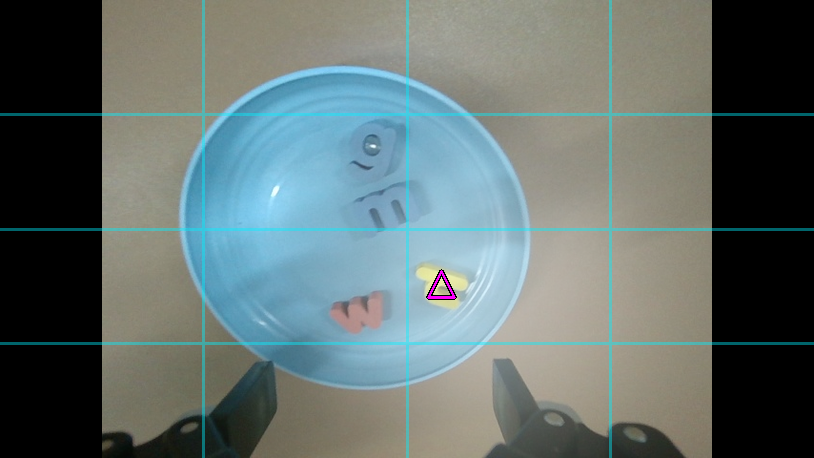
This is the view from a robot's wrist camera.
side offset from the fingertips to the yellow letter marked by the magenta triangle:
32 millimetres to the right
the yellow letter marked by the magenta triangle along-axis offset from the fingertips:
67 millimetres
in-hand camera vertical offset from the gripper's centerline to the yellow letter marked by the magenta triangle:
19 millimetres up
